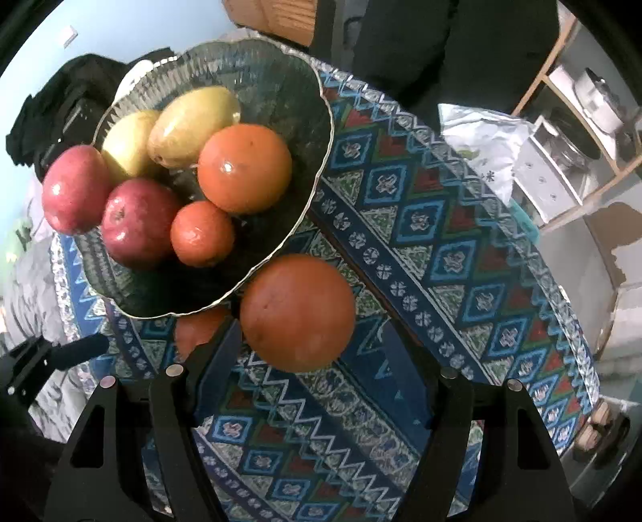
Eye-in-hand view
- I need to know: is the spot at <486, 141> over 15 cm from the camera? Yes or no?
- Yes
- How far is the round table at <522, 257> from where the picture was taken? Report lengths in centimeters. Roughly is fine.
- Roughly 13 cm
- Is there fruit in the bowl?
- Yes, there are several pieces of fruit in the bowl.
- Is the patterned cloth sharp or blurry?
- Fairly sharp
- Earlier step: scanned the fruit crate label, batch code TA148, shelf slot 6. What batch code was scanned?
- The batch code scanned was TA148.
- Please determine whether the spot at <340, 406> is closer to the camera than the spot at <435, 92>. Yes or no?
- Yes
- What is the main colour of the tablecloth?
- Blue
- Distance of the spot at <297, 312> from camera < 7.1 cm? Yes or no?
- No
